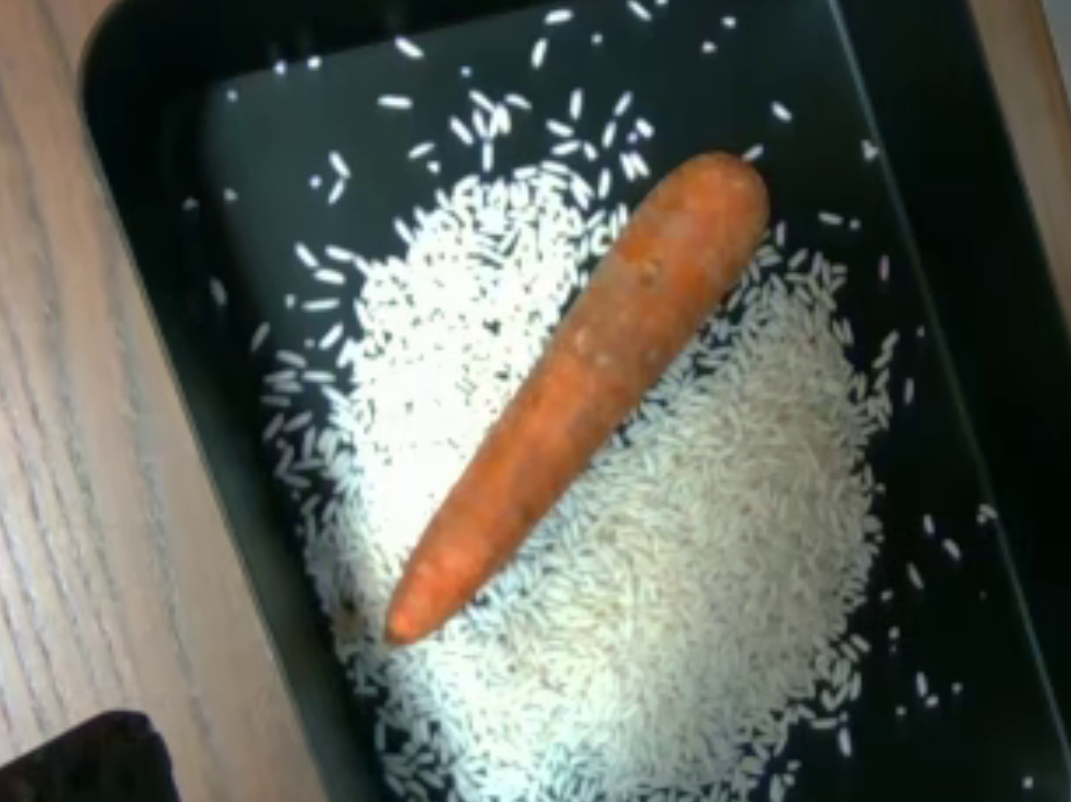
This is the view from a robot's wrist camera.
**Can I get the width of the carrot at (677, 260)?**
2.1 cm

